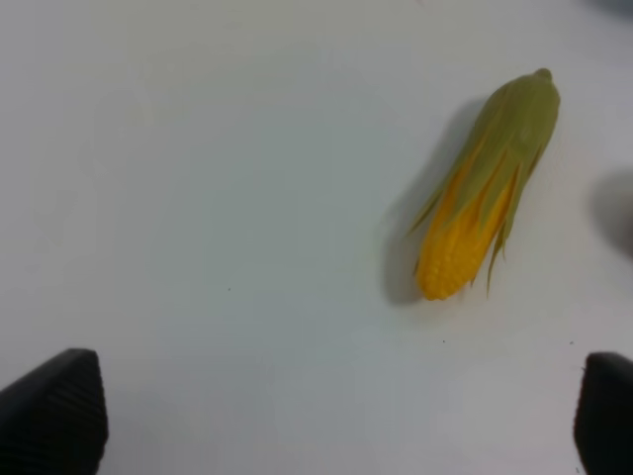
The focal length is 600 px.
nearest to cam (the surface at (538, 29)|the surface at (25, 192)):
The surface at (25, 192)
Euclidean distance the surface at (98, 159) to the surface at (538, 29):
289mm
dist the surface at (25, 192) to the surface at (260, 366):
157mm
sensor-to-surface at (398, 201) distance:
349mm
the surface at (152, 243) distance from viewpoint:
329mm
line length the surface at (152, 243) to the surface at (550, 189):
238mm
